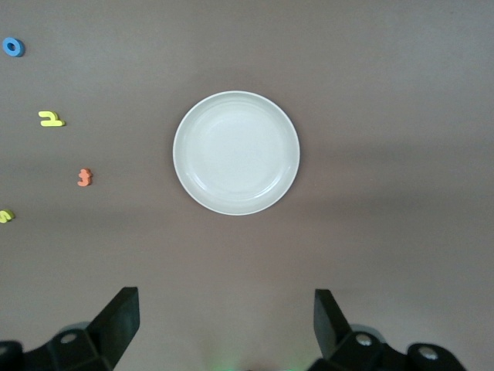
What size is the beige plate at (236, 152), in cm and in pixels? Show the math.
Physical size ≈ 19.8 cm
Edges: (173, 153), (299, 153)
Apparent size = 299 - 173 = 126 px
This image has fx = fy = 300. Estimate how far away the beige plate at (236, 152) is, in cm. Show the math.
Distance = focal length · physical size / apparent size = 300 · 19.8 / 126 = 47.1 cm
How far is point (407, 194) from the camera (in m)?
0.511
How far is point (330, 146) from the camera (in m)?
0.487
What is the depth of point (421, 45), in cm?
44.0
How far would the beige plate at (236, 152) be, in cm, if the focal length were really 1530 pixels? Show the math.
Distance = focal length · physical size / apparent size = 1530 · 19.8 / 126 = 240.4 cm
